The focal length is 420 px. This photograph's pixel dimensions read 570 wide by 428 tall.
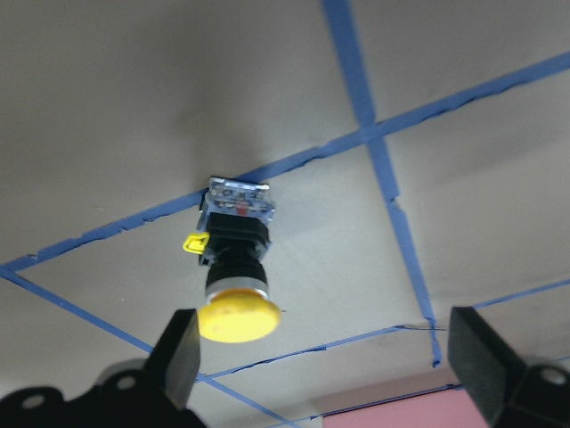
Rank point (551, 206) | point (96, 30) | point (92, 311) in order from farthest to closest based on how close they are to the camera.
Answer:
1. point (92, 311)
2. point (551, 206)
3. point (96, 30)

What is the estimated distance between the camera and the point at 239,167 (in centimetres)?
21.2

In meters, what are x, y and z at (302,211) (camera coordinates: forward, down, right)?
(0.245, 0.000, 0.006)

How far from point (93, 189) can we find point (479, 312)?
13.44 inches

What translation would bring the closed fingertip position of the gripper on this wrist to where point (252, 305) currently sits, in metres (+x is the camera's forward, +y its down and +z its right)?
(0.015, 0.000, -0.028)

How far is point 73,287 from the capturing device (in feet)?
0.919

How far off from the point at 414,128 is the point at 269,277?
0.490 ft

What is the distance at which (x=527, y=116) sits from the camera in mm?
207

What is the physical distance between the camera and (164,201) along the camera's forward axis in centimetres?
22.7

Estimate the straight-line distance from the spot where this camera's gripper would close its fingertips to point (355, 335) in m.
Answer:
0.253

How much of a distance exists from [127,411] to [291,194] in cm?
15.8

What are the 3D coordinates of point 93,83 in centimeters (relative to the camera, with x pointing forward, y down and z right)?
(16.8, -5.2, -8.1)

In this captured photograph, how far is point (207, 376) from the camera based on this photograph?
17.09 inches

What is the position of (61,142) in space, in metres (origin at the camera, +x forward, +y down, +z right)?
(0.189, -0.032, -0.105)

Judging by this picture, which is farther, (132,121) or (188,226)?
(188,226)

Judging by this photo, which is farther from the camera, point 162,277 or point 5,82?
point 162,277

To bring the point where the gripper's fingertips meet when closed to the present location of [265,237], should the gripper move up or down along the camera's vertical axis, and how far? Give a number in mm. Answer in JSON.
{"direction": "up", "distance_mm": 26}

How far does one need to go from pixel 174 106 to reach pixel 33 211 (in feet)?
0.349

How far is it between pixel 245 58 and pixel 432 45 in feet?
0.252

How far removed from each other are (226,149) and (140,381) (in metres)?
0.125

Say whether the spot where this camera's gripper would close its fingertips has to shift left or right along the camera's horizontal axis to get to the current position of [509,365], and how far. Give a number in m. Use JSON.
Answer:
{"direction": "right", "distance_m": 0.045}

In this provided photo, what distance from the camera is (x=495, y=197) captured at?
255mm

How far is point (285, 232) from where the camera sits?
259 mm

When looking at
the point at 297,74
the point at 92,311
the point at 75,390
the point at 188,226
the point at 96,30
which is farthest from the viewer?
the point at 75,390

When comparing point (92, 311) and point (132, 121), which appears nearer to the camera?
point (132, 121)

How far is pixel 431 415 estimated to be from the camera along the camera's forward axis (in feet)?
1.828

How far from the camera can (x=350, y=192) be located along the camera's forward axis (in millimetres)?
236
